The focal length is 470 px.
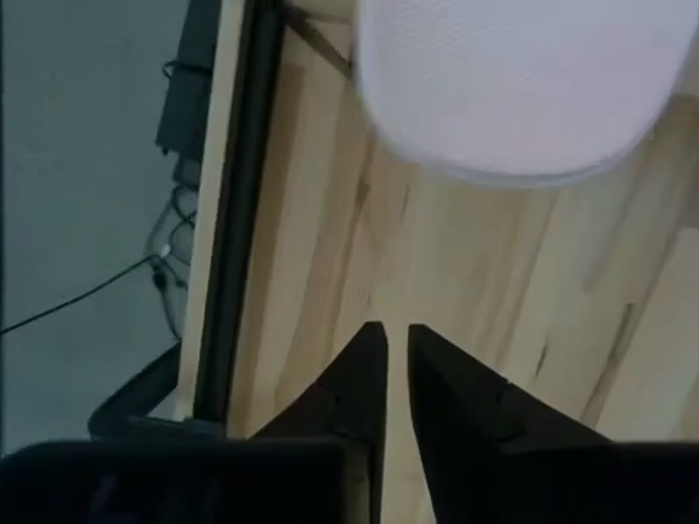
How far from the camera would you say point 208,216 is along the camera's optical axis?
1.007ft

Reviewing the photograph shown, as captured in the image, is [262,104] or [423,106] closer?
[423,106]

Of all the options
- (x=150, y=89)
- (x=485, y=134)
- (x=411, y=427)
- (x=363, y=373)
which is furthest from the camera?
(x=150, y=89)

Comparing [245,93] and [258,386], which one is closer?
[245,93]

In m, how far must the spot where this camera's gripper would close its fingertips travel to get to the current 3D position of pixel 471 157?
0.05

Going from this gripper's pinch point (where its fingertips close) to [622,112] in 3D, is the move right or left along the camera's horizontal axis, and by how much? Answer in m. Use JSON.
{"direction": "right", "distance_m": 0.050}

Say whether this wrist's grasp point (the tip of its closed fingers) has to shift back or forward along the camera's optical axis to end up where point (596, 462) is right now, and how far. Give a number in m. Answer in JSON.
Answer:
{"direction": "back", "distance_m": 0.073}

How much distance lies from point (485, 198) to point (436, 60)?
0.606 feet

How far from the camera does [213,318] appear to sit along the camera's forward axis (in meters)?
0.32

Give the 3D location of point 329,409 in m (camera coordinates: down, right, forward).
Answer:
(0.020, -0.003, 0.065)

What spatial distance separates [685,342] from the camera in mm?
285

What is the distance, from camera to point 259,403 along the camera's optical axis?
0.35 meters

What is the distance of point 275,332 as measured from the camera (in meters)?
0.33

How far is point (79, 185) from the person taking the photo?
1.17 metres

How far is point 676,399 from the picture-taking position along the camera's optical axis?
11.61 inches

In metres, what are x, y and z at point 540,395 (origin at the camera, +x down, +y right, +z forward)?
(0.088, 0.127, 0.309)

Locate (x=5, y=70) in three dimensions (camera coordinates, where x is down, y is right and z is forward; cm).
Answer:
(-45.9, -82.6, 113.2)

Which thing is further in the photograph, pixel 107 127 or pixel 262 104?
pixel 107 127

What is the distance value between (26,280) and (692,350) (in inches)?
57.02

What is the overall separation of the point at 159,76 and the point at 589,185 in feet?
3.48

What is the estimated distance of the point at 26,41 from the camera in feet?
3.63

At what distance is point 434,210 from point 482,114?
0.18 m

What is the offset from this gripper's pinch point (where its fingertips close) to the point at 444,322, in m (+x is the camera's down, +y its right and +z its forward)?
(0.019, 0.051, 0.199)

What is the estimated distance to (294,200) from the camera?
0.30 meters

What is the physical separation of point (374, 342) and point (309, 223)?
0.22 m

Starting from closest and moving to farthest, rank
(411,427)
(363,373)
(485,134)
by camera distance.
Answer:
(363,373) < (485,134) < (411,427)

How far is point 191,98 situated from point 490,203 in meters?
0.46
